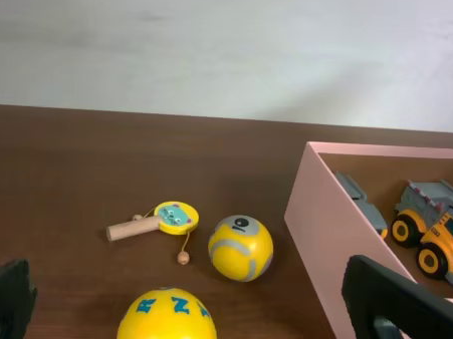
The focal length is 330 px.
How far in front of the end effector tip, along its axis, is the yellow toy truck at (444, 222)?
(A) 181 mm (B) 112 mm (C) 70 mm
A

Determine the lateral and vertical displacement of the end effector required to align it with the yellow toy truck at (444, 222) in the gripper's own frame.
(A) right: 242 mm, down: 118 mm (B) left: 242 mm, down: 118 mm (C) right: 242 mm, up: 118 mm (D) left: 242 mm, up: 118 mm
A

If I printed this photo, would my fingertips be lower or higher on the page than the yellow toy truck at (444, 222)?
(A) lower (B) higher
A

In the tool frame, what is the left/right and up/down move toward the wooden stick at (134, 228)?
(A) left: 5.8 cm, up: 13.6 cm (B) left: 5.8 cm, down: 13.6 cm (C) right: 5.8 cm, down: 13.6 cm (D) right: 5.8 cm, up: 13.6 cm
B

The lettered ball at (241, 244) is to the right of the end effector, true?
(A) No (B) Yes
B

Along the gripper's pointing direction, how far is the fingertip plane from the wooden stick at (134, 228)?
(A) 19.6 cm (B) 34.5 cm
A

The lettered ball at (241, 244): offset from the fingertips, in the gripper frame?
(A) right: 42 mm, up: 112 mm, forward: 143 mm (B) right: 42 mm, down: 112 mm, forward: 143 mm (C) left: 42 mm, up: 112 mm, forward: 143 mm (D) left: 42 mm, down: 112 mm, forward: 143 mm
B

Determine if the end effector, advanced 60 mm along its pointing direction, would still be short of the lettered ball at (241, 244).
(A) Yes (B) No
A

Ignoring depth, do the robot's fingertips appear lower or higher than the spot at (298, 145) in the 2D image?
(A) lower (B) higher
A

